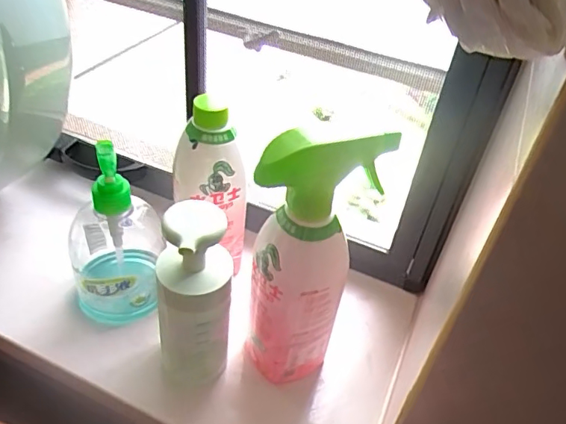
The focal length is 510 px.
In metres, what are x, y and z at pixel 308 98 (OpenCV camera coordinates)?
(0.055, -0.249, 1.111)

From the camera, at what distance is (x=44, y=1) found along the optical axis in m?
0.55

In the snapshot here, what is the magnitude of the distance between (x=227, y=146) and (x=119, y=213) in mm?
105

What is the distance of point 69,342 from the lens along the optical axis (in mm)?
451

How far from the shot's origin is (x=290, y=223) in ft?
1.14

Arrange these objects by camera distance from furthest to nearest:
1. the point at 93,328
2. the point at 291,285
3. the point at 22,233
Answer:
the point at 22,233 > the point at 93,328 > the point at 291,285

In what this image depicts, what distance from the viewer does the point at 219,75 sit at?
1111mm

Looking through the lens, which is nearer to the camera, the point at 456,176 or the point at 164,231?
the point at 164,231

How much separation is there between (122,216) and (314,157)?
0.19 meters

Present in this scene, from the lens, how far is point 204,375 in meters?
0.42

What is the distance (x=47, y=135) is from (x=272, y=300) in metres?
0.34

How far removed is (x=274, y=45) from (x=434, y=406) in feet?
2.41

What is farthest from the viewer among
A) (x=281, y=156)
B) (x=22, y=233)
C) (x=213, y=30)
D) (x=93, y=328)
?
(x=213, y=30)

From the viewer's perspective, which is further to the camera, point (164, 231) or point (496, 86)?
point (496, 86)

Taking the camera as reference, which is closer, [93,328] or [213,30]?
[93,328]

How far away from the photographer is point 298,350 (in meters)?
0.41

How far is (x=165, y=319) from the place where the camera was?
1.269ft

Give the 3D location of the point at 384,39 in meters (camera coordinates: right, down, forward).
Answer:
(0.240, -0.408, 1.205)

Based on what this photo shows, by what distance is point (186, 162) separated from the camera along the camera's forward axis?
0.44 m

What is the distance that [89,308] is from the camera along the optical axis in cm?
46.3

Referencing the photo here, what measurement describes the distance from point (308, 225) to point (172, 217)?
95 mm

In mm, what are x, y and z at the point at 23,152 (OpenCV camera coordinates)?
(-285, -65, 558)

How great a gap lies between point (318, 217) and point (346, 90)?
77.8cm
